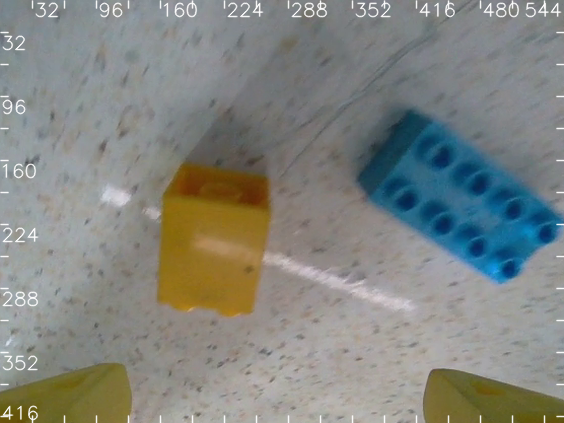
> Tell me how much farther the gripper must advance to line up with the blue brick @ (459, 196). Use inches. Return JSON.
{"value_in": 2.1}
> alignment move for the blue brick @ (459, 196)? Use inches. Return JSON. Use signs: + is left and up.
{"left_in": -2.3, "up_in": 1.1}
